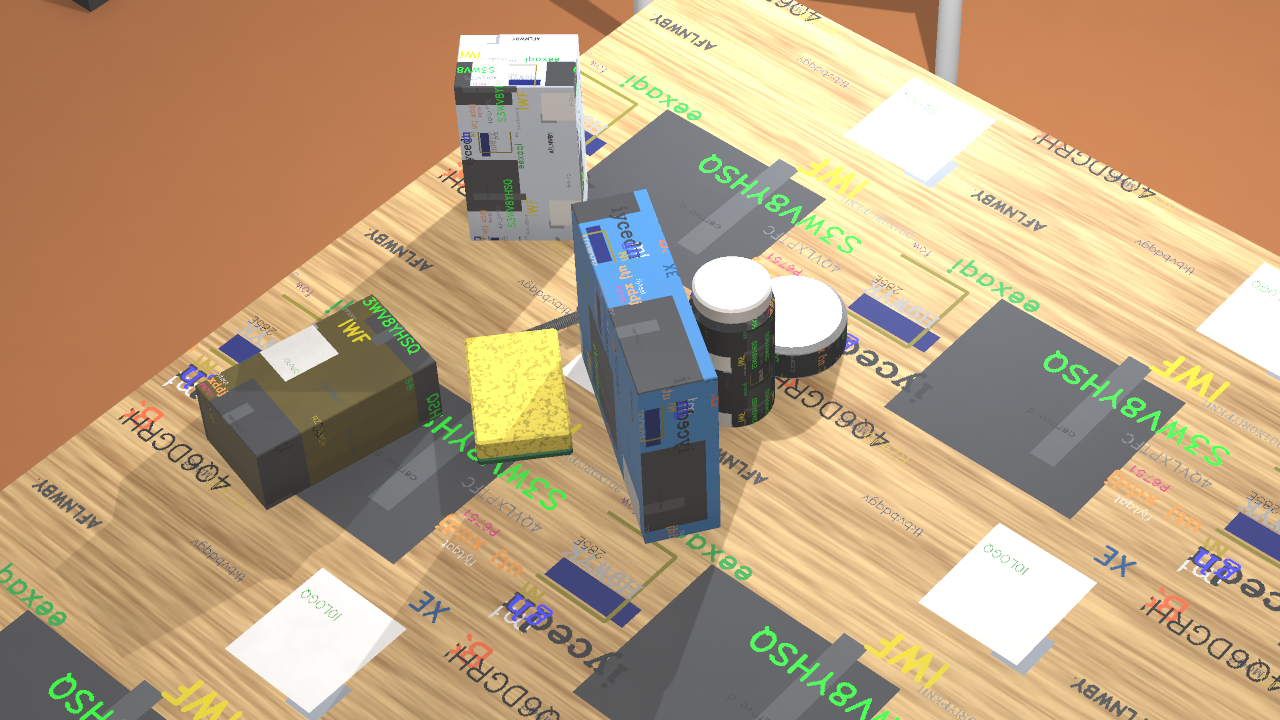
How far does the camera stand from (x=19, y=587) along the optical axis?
2027 mm

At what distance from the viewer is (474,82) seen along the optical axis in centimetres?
213.9

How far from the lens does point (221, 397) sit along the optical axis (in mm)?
2066

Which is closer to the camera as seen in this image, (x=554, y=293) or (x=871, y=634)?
(x=871, y=634)

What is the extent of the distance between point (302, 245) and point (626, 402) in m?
1.386

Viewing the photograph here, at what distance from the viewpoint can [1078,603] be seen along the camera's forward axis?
6.511 ft

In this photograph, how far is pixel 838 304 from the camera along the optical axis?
214.6 centimetres

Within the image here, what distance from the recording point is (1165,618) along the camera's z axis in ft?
6.472

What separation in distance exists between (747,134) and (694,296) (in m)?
0.339

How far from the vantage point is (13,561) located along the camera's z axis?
2044 mm

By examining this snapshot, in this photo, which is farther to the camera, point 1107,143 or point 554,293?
point 1107,143

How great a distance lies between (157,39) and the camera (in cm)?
356.3

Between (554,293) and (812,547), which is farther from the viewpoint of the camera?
(554,293)

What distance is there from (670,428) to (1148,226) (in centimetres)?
51.1

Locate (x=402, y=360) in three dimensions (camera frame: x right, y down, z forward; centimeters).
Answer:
(-17.8, 0.0, 208.5)

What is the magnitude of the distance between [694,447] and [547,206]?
0.335 meters

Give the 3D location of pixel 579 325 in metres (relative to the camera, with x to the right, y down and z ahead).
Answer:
(-0.047, -0.027, 2.141)
